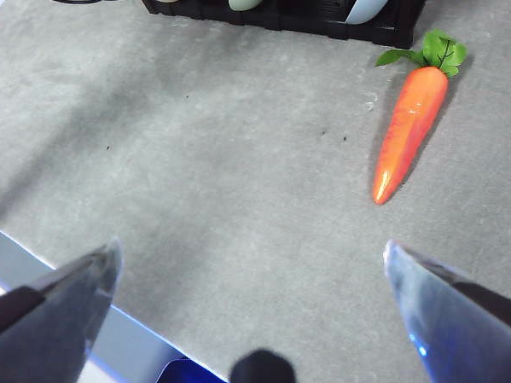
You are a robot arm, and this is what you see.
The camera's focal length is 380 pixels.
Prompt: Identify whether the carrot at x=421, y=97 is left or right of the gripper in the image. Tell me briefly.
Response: Right, judging by the image.

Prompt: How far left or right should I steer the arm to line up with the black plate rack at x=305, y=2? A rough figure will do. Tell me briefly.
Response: Best guess: 64 mm right.

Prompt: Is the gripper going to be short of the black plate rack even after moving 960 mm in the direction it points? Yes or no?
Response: No.

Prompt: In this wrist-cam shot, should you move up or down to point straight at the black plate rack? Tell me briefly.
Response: Up in the wrist-cam view.

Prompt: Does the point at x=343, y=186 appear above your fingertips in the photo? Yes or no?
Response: Yes.

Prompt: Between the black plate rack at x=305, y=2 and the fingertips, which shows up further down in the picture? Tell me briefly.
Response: In the picture, the fingertips appear further down.

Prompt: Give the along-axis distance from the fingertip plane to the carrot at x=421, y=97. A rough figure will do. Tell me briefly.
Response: About 244 mm along the axis.

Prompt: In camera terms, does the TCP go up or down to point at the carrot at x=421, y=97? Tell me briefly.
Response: Shift up, then it points at the carrot at x=421, y=97.

